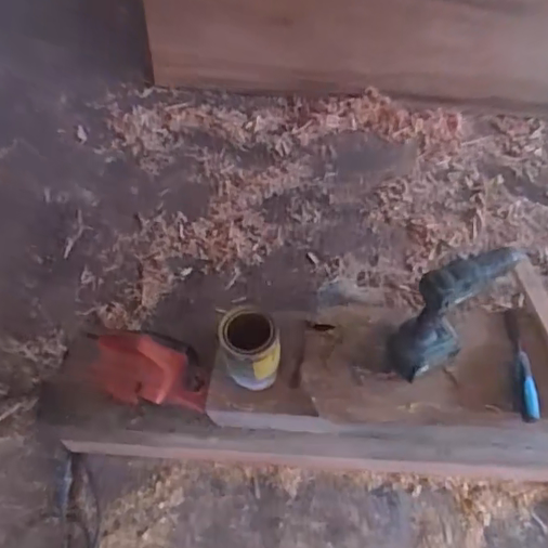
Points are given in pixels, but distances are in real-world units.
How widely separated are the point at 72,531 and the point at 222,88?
1.347 metres

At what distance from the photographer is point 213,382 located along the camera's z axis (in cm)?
112.6

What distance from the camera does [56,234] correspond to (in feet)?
5.705

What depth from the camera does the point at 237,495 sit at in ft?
4.271

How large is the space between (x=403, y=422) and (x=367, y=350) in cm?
14.6

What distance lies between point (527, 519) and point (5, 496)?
1095mm

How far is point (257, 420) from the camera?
116.8cm

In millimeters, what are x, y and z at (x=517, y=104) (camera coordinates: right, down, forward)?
(722, -503, 1819)

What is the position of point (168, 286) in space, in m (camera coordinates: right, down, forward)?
(-0.288, 0.034, 1.666)

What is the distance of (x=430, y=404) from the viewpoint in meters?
1.055

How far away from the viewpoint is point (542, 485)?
129.5 centimetres

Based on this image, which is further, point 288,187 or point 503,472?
point 288,187

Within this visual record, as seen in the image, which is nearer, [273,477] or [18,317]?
[273,477]

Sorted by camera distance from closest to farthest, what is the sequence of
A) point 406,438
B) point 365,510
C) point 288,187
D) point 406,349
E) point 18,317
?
point 406,349 → point 406,438 → point 365,510 → point 18,317 → point 288,187

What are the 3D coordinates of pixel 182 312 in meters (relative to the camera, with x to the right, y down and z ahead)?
(-0.233, 0.098, 1.553)

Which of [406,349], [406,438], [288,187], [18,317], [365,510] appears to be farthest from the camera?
[288,187]

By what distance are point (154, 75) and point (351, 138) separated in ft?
2.292

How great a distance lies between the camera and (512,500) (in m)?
1.282

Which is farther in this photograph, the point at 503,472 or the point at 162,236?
the point at 162,236

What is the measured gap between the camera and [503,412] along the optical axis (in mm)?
1037

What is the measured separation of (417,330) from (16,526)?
92.1 centimetres

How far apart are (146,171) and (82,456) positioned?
0.906m

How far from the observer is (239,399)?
113.7 centimetres
